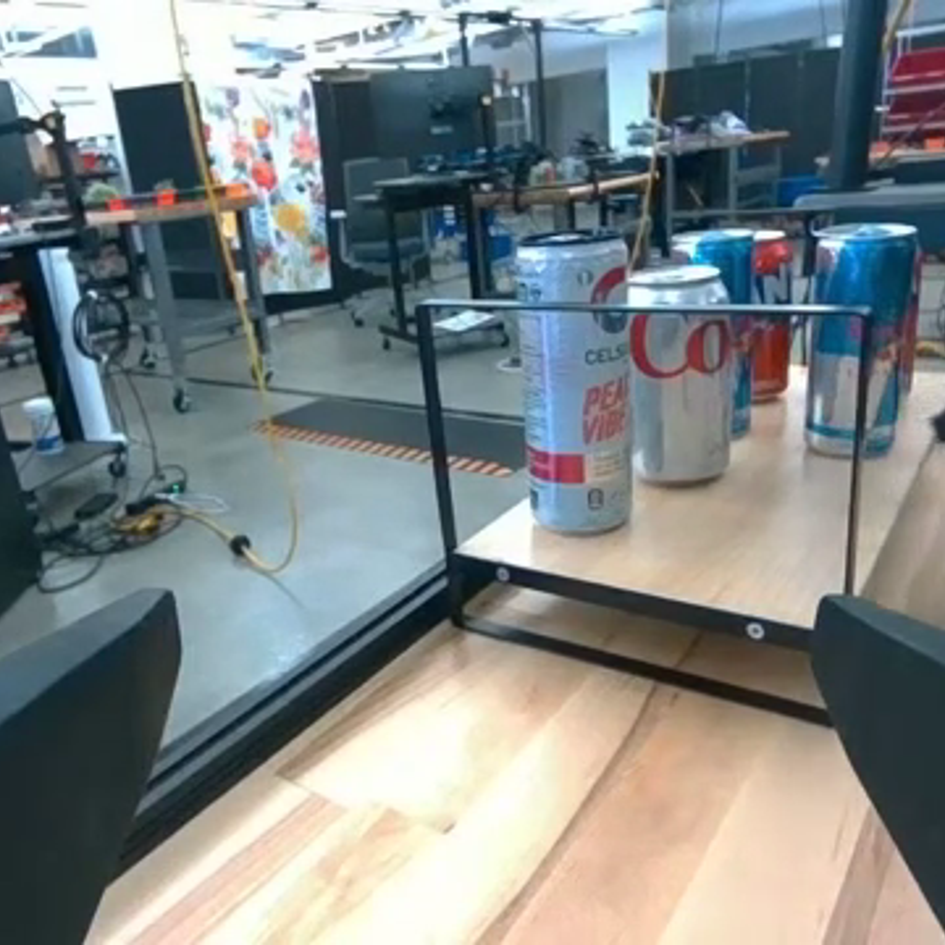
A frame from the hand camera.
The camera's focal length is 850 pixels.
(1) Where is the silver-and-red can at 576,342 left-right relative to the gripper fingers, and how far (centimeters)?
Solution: Right: 6.7 cm.
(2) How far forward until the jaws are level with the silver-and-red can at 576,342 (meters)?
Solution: 0.335 m.
